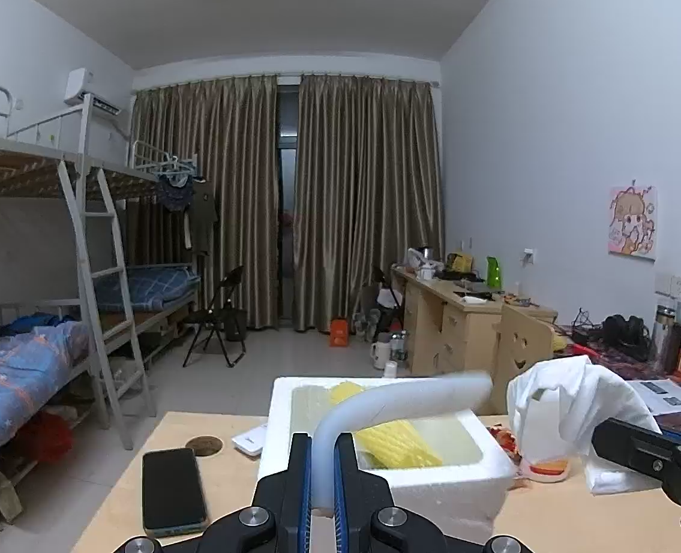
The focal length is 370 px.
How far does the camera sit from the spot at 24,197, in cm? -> Roughly 192.2 centimetres
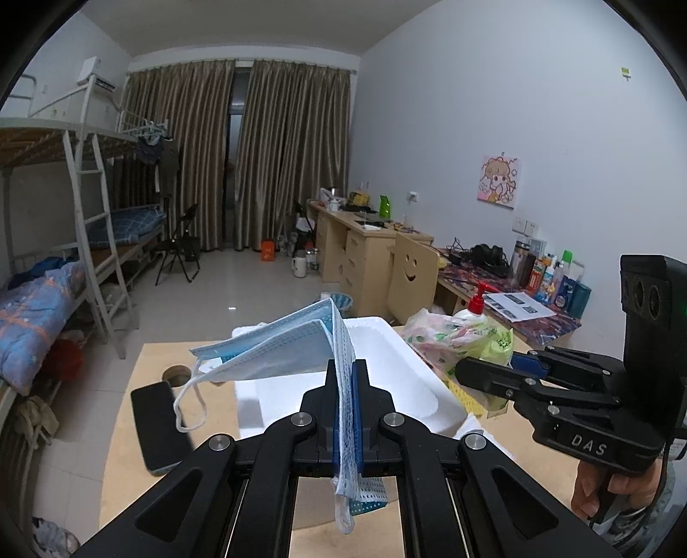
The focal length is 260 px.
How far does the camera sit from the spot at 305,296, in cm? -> Roughly 240.4 centimetres
